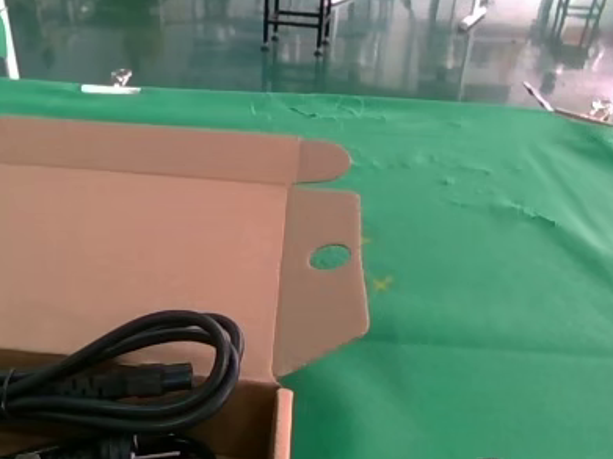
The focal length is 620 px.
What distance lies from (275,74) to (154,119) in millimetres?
2135

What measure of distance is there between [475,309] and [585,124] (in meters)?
0.363

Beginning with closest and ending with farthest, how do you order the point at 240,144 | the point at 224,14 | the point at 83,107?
the point at 240,144
the point at 83,107
the point at 224,14

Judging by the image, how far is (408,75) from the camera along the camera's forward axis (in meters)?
2.742

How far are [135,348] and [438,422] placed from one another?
0.545 ft

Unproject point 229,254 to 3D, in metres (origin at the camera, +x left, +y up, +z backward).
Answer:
(0.046, -0.015, -0.361)

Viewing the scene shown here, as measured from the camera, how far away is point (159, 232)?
373 millimetres

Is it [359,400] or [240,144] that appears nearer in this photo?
[359,400]

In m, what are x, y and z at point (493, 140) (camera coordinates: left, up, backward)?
(-0.187, 0.091, -0.643)

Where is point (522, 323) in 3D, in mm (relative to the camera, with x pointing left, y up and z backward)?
(-137, -60, -410)

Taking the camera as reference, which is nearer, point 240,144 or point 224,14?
point 240,144

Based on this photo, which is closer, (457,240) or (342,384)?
(342,384)

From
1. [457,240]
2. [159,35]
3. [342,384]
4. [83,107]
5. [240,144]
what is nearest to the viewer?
[342,384]

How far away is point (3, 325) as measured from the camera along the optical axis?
0.989 feet

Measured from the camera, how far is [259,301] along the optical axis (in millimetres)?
331

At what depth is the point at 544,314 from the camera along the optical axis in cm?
41.9

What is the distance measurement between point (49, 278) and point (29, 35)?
3258 millimetres

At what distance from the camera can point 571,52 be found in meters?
3.096

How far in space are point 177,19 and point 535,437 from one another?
11.262 feet

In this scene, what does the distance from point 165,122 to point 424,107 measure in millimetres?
290

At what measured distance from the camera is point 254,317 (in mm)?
322

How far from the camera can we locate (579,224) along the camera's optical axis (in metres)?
0.515

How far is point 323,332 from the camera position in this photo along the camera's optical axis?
31.7cm
